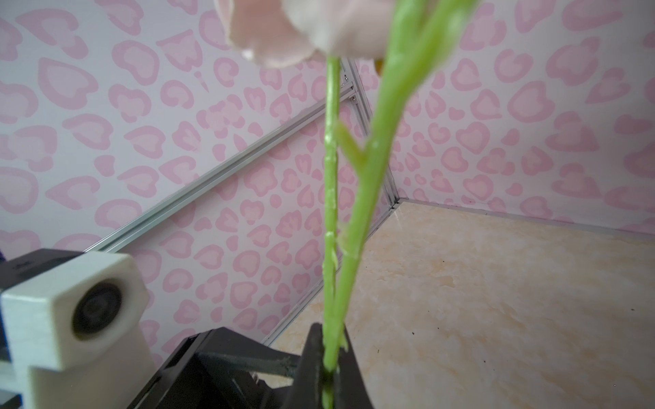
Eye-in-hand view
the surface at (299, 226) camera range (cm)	68.4
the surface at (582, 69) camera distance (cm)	36.5
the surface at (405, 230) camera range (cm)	67.9
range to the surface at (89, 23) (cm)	39.7
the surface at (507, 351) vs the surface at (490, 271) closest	surface at (507, 351)
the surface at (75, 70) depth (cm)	39.6
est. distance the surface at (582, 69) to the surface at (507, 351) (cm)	44.0
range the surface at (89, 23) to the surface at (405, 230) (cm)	79.7
